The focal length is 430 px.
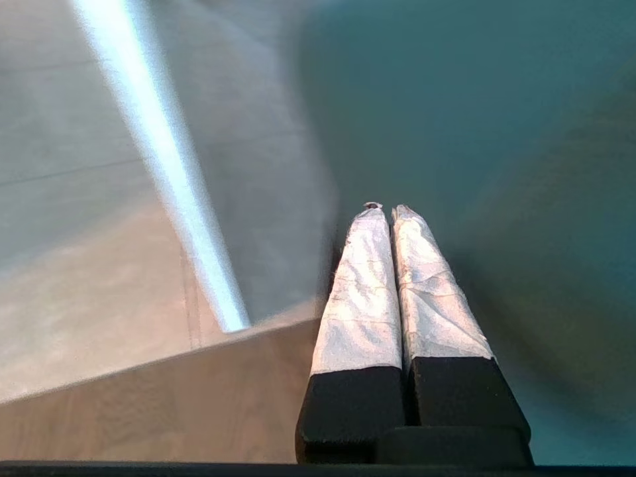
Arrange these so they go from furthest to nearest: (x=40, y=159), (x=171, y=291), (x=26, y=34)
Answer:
(x=26, y=34)
(x=40, y=159)
(x=171, y=291)

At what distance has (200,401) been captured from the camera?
752mm

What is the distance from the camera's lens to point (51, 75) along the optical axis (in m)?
1.504

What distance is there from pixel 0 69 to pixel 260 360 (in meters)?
1.441

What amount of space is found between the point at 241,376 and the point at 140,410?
0.569 ft

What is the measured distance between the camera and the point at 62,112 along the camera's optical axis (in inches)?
53.34

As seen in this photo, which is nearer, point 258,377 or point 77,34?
point 258,377

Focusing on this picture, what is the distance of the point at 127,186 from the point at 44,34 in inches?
40.11

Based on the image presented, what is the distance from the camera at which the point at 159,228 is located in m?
1.033

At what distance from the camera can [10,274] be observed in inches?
37.02

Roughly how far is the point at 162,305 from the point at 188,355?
13.3 cm

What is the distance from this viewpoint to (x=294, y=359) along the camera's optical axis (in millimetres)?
804

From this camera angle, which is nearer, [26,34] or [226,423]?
[226,423]

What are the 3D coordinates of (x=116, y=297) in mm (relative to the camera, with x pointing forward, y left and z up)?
(902, 406, -120)

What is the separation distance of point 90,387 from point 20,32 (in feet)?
5.174

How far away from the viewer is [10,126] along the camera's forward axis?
130.6 cm

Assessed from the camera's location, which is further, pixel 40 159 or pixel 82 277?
pixel 40 159

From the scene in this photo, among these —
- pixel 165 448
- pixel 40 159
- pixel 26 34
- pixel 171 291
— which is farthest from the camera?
pixel 26 34

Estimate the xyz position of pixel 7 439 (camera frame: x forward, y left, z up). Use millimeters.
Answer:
(716, 496, -323)

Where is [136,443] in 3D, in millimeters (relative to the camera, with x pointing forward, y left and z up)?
(708, 292, -332)

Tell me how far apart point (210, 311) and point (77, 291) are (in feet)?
0.928

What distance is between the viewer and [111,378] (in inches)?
30.80

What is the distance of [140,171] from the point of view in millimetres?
1170
